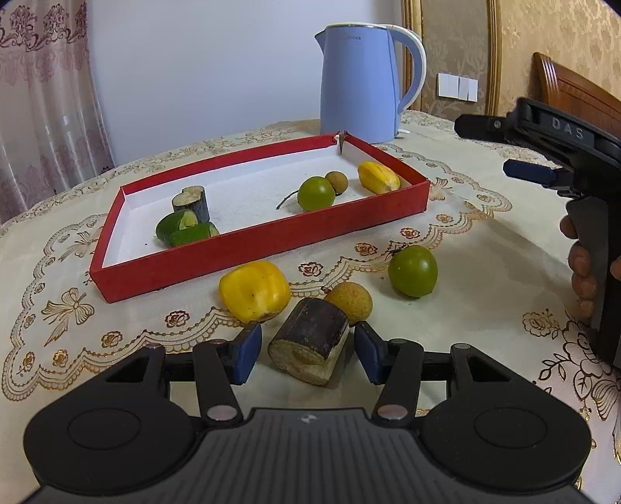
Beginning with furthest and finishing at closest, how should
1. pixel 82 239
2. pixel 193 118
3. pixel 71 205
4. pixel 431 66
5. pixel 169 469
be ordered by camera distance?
pixel 193 118 → pixel 431 66 → pixel 71 205 → pixel 82 239 → pixel 169 469

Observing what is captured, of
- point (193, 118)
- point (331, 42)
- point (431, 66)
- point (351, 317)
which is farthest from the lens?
point (193, 118)

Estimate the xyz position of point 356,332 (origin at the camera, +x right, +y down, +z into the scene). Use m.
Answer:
(0.023, 0.035, 0.133)

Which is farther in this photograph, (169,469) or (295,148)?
(295,148)

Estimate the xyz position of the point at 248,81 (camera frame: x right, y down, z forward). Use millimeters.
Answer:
(-223, -666, 935)

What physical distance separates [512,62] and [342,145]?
41.06 inches

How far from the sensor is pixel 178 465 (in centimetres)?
4.2

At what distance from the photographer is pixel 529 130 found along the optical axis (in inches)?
4.90

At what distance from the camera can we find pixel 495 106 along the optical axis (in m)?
0.84

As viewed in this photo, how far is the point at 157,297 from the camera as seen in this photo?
0.20 m

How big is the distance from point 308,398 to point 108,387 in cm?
10.3

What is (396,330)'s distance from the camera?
0.17 m

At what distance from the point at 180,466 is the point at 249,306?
0.13 m

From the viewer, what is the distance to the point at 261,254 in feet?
0.75

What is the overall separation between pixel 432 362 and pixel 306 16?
3.726ft

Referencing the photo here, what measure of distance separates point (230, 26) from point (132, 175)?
0.79m

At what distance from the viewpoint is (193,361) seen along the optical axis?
8.4 cm

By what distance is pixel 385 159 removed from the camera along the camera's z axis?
1.077ft

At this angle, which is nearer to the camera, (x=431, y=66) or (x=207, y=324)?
(x=207, y=324)

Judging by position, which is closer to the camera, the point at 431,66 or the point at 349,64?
the point at 349,64

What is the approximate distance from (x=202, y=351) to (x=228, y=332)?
9.0 centimetres

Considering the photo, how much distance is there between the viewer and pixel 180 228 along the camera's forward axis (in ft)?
0.75

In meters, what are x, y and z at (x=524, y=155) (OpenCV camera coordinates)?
(0.484, -0.231, 0.489)
